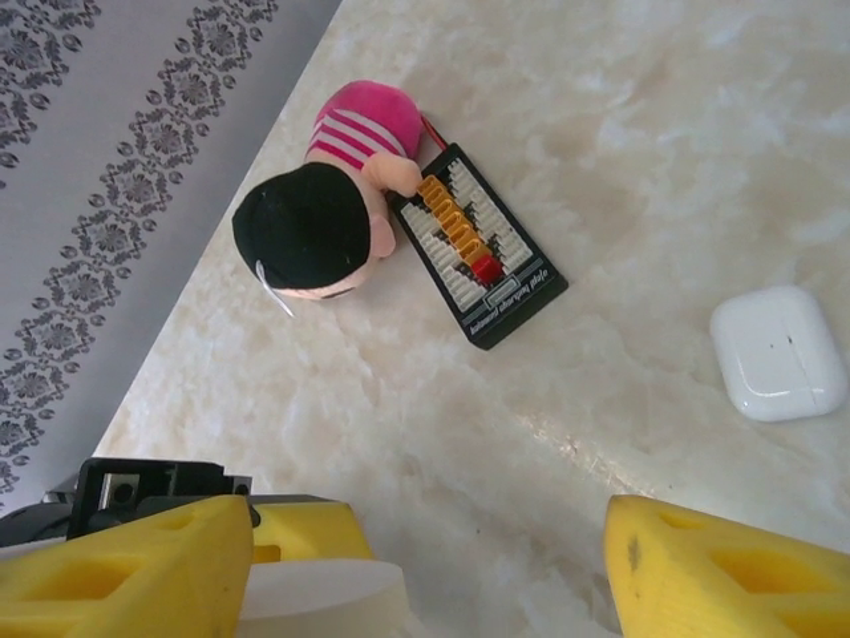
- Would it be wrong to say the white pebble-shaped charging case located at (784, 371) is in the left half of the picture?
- yes
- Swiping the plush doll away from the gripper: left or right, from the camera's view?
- left
